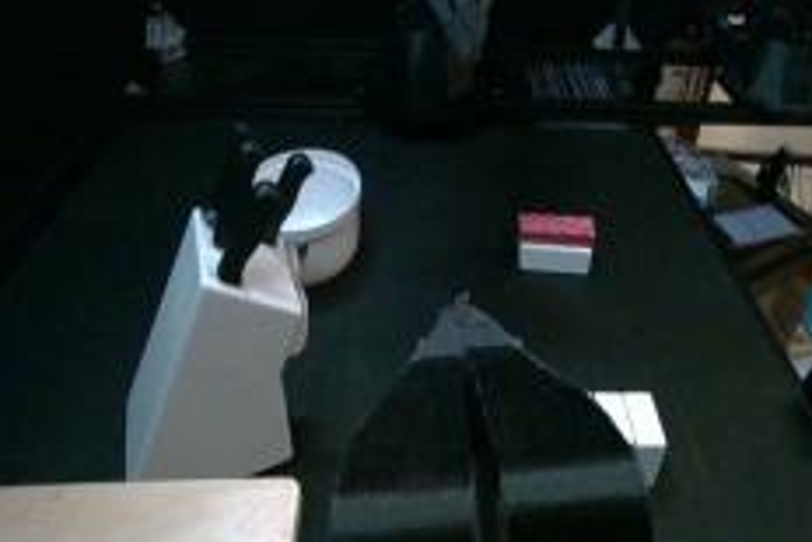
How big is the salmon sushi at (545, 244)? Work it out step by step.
Physical size ~ 7.0 cm
Endpoints: (519, 244), (593, 244)
Apparent size = 593 - 519 = 74 px
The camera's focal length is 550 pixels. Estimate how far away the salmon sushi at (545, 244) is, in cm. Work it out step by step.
Distance from the camera = focal length * physical size / apparent size = 550 * 7.0 / 74 = 52.0 cm
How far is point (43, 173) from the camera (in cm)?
57.4
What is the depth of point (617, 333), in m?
0.487
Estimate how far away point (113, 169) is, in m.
0.613
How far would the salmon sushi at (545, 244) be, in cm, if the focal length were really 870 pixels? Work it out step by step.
Distance from the camera = focal length * physical size / apparent size = 870 * 7.0 / 74 = 82.3 cm
